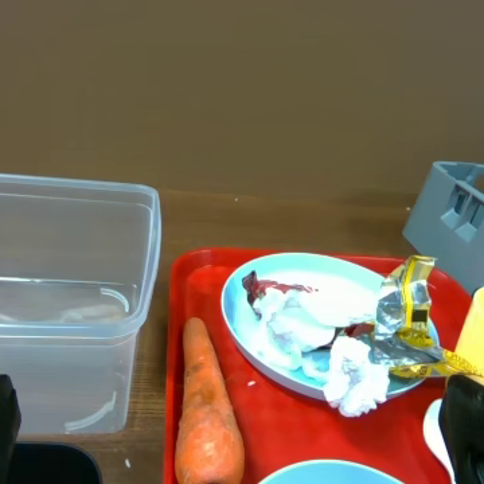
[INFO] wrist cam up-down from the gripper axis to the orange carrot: down: 0.124 meters
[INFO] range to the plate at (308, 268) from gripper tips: 0.359 meters
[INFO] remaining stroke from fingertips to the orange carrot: 0.086 meters
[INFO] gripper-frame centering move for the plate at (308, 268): right: 0.077 meters and down: 0.147 meters
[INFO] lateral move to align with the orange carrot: left: 0.011 meters
